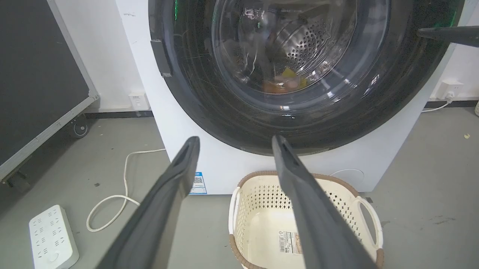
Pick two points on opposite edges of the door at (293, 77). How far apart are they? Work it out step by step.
Real span ≈ 47.8 cm
Edge pixels: (163, 77), (429, 77)
Span in the image = 429 - 163 = 266 px
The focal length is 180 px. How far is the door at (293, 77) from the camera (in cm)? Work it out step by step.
Distance from the camera = focal length * real span / span in the image = 180 * 47.8 / 266 = 32.3 cm
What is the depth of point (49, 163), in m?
0.829
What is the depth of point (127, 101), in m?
1.049
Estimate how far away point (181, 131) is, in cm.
44.8
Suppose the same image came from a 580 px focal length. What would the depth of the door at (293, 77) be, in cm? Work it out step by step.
Distance from the camera = focal length * real span / span in the image = 580 * 47.8 / 266 = 104.2 cm
